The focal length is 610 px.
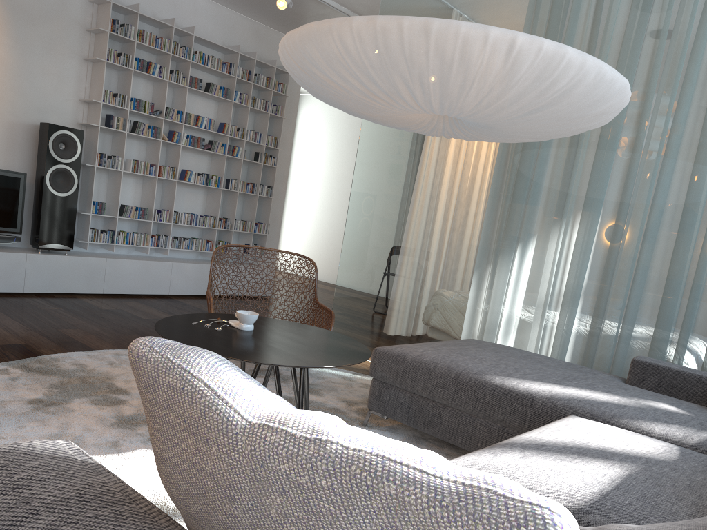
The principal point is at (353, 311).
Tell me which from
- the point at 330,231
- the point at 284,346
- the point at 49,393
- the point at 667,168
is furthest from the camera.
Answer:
the point at 330,231

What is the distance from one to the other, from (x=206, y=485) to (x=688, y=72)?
11.1 feet

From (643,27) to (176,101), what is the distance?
4018 millimetres

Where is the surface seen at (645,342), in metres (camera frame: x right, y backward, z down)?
(1.54, -3.21, 0.17)

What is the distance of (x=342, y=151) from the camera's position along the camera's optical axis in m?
8.94

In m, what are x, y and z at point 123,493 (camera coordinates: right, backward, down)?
(-0.25, -0.66, 0.20)

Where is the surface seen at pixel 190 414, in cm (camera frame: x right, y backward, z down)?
(-15, -55, 9)

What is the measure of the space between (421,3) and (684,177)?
2.11 m

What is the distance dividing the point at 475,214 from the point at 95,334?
254 cm

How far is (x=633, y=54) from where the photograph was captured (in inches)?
128

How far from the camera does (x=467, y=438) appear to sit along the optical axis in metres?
2.60

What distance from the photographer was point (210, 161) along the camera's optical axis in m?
6.14

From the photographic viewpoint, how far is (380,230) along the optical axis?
4.34 metres

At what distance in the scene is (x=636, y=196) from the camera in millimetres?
3236

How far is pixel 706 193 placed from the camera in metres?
3.03

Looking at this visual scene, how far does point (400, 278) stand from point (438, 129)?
1.53 metres

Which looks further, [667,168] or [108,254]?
[108,254]

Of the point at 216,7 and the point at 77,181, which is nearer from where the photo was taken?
the point at 77,181

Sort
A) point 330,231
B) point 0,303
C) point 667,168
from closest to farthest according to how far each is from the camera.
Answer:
1. point 667,168
2. point 0,303
3. point 330,231

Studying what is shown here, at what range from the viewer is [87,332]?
12.8 feet

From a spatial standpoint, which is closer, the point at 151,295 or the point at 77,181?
the point at 77,181

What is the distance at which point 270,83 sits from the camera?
6.25 m

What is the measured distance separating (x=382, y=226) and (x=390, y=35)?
2366mm
